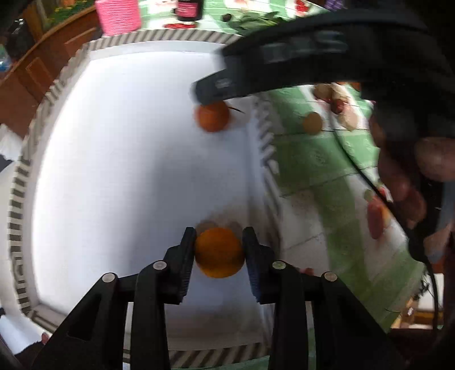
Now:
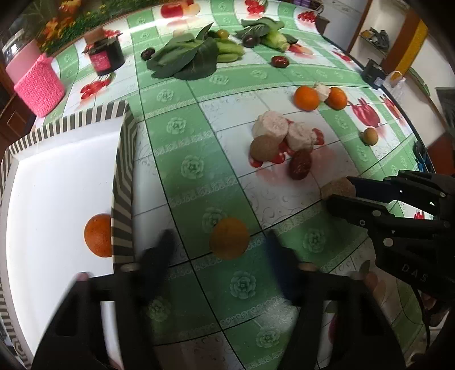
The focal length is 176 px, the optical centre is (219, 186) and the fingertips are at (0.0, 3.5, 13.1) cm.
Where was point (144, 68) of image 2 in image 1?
[225, 26]
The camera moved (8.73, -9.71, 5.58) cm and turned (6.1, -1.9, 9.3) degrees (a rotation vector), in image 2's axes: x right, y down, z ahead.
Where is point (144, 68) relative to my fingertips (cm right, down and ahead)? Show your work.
In image 1: (225, 26)
Lens distortion: too large to triangulate
Depth ≈ 20.3 cm
Right of the camera ≈ -11.3 cm
Down from the camera ≈ -17.8 cm
Offset = (right, down, depth) − fingertips = (-11.3, -17.8, 20.3) − (0.0, 3.5, 13.1) = (-11.3, -21.3, 7.2) cm
If I closed now, would that point be between the fingertips? no
